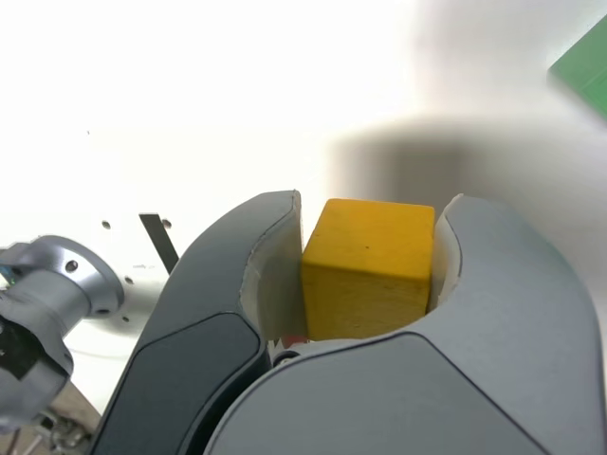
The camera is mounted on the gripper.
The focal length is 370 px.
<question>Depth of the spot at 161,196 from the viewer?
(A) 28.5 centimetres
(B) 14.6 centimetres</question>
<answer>(A) 28.5 centimetres</answer>
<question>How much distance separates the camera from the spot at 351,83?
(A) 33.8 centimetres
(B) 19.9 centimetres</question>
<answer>(B) 19.9 centimetres</answer>
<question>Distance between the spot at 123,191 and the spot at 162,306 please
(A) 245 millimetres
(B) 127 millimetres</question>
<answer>(A) 245 millimetres</answer>
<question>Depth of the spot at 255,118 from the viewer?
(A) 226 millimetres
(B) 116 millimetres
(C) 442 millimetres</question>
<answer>(A) 226 millimetres</answer>
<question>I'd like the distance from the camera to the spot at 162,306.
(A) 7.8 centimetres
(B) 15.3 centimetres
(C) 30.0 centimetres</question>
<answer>(A) 7.8 centimetres</answer>
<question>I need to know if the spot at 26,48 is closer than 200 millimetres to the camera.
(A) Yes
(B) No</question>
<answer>(B) No</answer>
